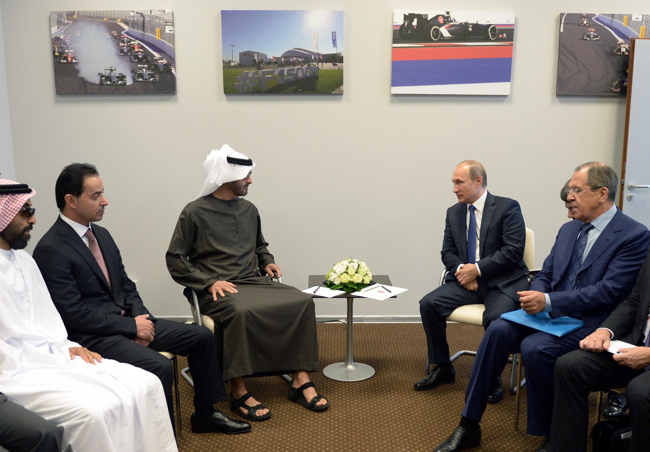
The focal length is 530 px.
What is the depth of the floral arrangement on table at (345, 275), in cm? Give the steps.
Endpoints: (325, 276), (372, 276)
Real size ≈ 29.8 cm
Size in pixels = 372 − 325 = 47 px
Distance = focal length × real size ÷ size in pixels = 530 × 29.8 ÷ 47 = 336.0 cm
